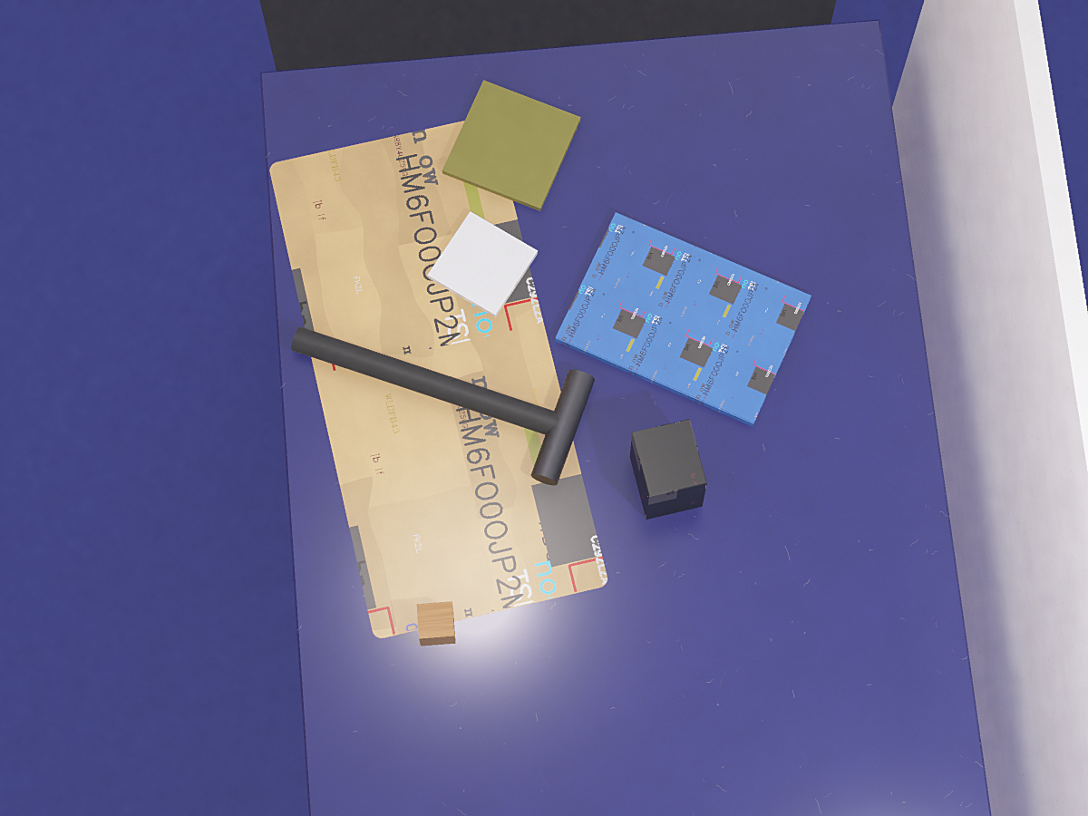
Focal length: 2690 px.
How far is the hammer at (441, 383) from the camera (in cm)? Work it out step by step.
True size ≈ 28.7 cm
Endpoints: (295, 331), (576, 432)
Size in the image = √((576 - 295)² + (432 - 331)²) = 299 px
Depth = focal length · true size / size in the image = 2690 · 28.7 / 299 = 258.2 cm
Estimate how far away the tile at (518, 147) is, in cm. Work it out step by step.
True size ≈ 10.5 cm
Endpoints: (462, 126), (560, 164)
Size in the image = √((560 - 462)² + (164 - 126)²) = 105 px
Depth = focal length · true size / size in the image = 2690 · 10.5 / 105 = 269.0 cm
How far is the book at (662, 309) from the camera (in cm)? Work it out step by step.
True size ≈ 20.9 cm
Endpoints: (585, 276), (782, 361)
Size in the image = √((782 - 585)² + (361 - 276)²) = 215 px
Depth = focal length · true size / size in the image = 2690 · 20.9 / 215 = 261.5 cm
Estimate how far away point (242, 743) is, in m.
3.340
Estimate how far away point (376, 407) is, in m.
2.589
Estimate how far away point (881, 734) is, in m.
2.495
